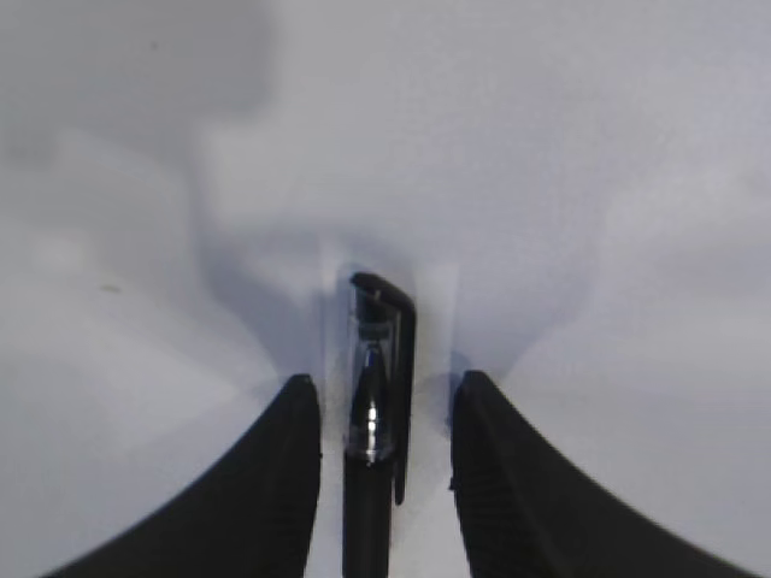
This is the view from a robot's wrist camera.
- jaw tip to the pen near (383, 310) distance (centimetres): 2
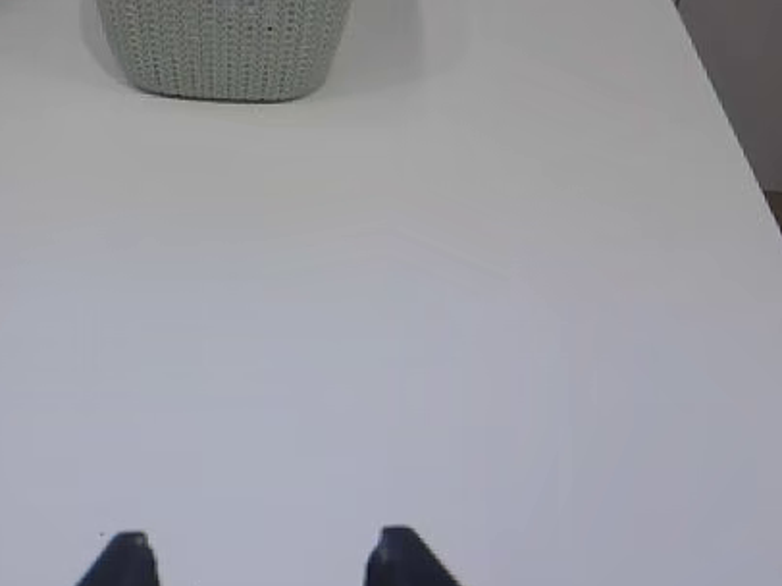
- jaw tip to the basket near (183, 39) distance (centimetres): 44
